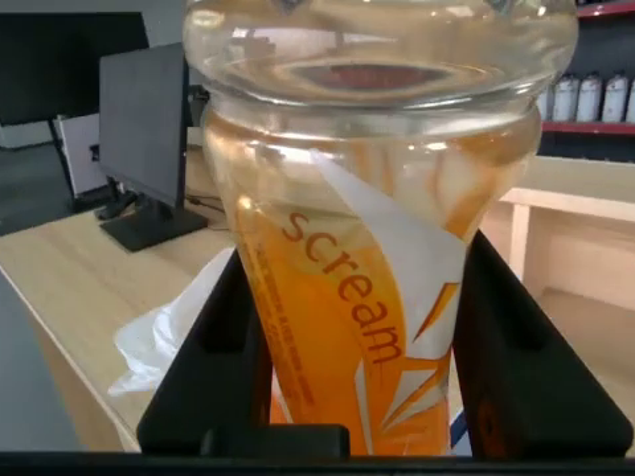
Of the two, point (176,284) and point (5,431), the farther is point (5,431).
From where the picture was taken, point (205,183) is about 117.5 centimetres away.
The distance between the camera and point (599,146) comes out to 174.2 centimetres.
